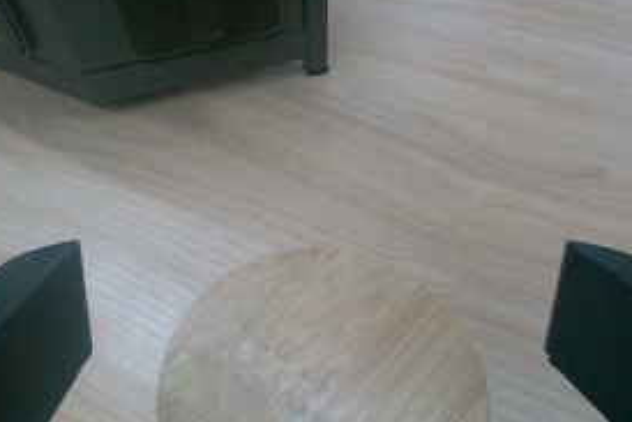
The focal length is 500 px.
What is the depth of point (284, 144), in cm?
26.6
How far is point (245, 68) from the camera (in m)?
0.287
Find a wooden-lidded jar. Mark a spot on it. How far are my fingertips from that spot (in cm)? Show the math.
Where the fingertips would meet: at (313, 255), depth ≈ 11.2 cm
Wooden-lidded jar: at (324, 374), depth ≈ 10.0 cm
Ahead = object depth − fingertip depth = 10.0 − 11.2 = -1.2 cm
Right of the fingertips ≈ 0.1 cm
Down from the fingertips ≈ 2.3 cm
Straight-line distance = √(ahead² + right² + down²) = √((-1.2)² + 0.1² + 2.3²) = 2.6 cm
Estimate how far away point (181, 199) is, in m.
0.248
